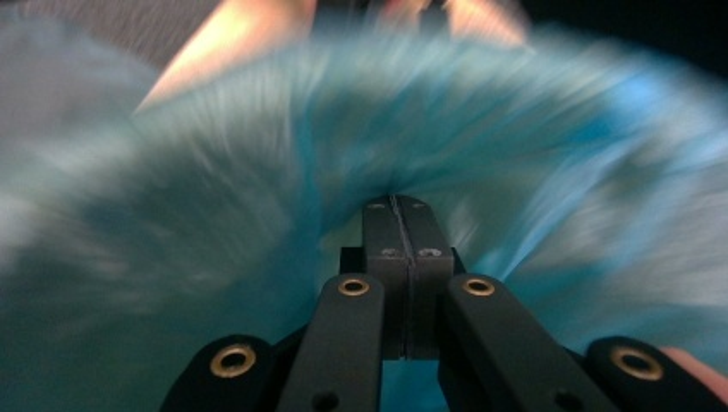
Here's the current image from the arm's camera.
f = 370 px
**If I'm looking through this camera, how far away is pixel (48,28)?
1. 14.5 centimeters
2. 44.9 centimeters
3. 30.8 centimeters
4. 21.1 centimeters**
3

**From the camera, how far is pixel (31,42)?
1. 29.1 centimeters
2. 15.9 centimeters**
1

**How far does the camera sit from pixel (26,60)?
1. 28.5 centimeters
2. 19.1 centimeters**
1

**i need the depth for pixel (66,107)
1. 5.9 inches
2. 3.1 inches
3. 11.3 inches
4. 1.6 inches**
3

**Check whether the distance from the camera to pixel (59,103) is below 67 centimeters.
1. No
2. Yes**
2

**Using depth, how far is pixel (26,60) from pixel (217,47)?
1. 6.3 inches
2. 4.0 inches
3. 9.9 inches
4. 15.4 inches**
1

